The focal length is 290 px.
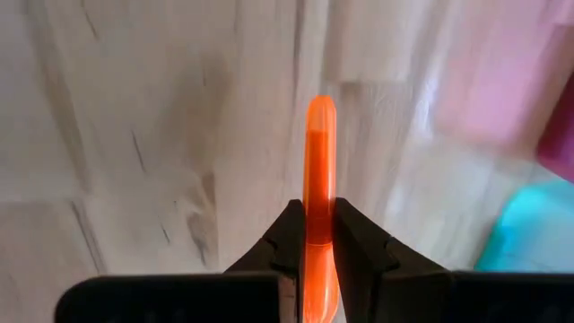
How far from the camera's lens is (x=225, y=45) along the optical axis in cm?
10.2

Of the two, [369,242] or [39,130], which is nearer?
[369,242]

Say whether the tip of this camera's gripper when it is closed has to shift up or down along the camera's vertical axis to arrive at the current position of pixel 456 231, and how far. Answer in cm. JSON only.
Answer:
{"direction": "down", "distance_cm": 3.3}

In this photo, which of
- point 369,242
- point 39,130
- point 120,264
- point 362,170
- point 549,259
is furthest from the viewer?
point 549,259

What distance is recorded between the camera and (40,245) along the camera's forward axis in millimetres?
111

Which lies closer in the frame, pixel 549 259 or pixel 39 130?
pixel 39 130

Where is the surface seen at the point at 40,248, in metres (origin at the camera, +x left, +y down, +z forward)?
(0.097, 0.034, 0.111)

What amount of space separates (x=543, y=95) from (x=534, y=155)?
0.151 ft

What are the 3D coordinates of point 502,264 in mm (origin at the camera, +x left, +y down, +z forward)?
(-158, 78, 217)

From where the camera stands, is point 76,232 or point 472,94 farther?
point 472,94

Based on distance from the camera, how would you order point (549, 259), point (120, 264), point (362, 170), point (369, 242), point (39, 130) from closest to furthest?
1. point (369, 242)
2. point (39, 130)
3. point (120, 264)
4. point (362, 170)
5. point (549, 259)

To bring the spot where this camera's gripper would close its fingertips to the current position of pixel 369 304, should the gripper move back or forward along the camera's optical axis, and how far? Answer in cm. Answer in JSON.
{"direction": "back", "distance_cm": 4.5}

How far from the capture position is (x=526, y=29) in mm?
147

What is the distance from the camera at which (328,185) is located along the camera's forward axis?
100 millimetres

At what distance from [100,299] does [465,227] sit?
23.0 cm

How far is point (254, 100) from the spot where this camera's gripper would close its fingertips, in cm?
5.0

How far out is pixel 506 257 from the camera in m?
0.21

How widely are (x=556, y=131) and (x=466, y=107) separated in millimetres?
79

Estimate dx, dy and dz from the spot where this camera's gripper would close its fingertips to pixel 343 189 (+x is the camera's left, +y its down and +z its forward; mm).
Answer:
(-16, -3, 43)

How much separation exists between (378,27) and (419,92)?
4.1 centimetres

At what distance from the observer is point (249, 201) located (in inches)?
5.32

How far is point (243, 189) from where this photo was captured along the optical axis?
13.1 centimetres

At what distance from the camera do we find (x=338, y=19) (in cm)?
11.2

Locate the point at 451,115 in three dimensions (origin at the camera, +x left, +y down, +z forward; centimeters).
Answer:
(-8.5, -2.4, 15.5)

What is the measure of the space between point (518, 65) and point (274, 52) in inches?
5.41

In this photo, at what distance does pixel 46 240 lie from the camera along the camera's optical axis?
111 mm

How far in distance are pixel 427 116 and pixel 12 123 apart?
0.17m
